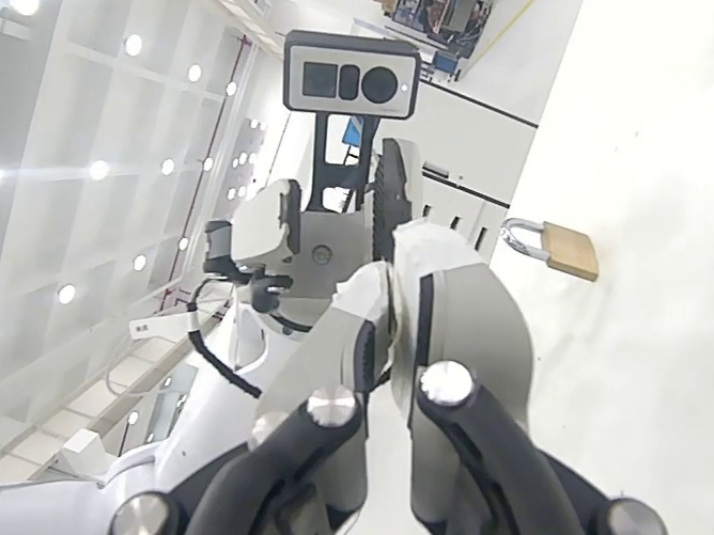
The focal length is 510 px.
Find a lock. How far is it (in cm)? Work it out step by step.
Pixel: (564, 247)
Endpoints: (501, 228), (598, 261)
Size in the image = √((598 − 501)² + (261 − 228)²) = 102 px
Actual size ≈ 6.5 cm
Depth = focal length × actual size ÷ size in the image = 510 × 6.5 ÷ 102 = 32.5 cm
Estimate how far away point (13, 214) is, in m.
3.994
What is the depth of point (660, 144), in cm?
29.4
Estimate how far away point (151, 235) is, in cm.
596.1
